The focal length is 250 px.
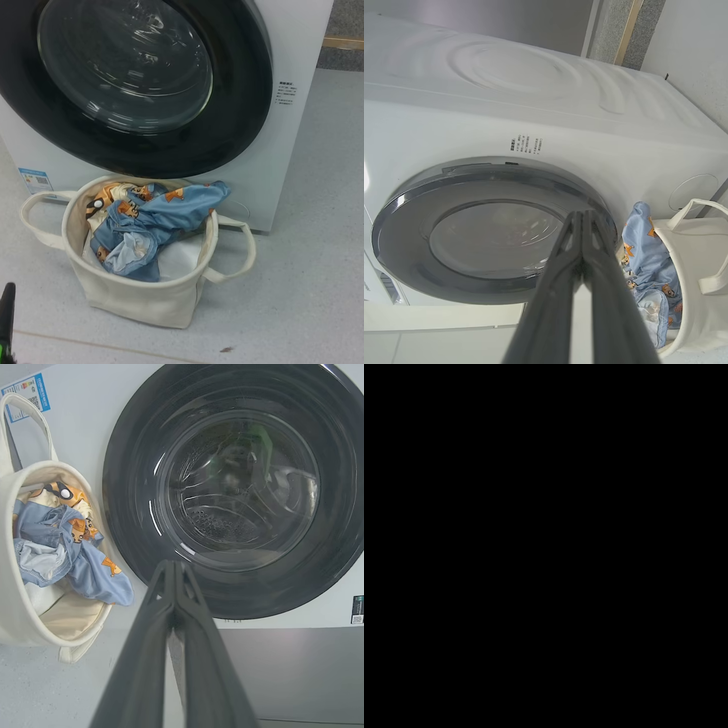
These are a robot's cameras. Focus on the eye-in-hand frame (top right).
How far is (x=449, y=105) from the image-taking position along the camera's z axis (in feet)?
1.221

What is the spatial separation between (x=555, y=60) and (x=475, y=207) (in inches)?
16.41

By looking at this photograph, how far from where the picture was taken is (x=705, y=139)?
0.451 metres

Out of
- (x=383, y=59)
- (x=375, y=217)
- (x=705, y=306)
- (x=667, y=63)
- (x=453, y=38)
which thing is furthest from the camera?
(x=667, y=63)

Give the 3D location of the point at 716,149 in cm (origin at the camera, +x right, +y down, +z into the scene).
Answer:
(32.8, -6.4, 43.7)

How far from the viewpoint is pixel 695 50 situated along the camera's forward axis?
659 mm

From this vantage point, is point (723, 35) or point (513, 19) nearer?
point (723, 35)

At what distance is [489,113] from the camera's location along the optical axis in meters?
0.376

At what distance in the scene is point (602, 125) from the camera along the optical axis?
41.4cm

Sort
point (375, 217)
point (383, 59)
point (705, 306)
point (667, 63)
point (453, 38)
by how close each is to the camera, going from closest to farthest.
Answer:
1. point (705, 306)
2. point (383, 59)
3. point (375, 217)
4. point (453, 38)
5. point (667, 63)

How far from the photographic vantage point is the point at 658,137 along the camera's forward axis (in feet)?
1.382

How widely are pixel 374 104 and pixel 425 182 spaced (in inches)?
4.89

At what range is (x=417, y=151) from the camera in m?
0.409

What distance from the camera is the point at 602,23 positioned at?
1037mm

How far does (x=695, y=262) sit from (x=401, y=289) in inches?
27.23

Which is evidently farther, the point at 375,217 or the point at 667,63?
the point at 667,63

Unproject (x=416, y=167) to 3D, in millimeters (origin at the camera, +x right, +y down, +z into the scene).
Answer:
(-206, -23, 431)

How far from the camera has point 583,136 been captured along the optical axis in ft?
1.305

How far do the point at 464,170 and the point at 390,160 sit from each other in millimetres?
118

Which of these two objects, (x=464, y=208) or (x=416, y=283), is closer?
(x=464, y=208)

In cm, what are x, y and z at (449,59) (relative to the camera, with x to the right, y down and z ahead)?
(-18.0, -23.1, 49.3)

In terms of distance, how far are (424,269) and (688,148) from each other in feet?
2.027

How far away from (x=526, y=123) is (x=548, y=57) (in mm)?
346
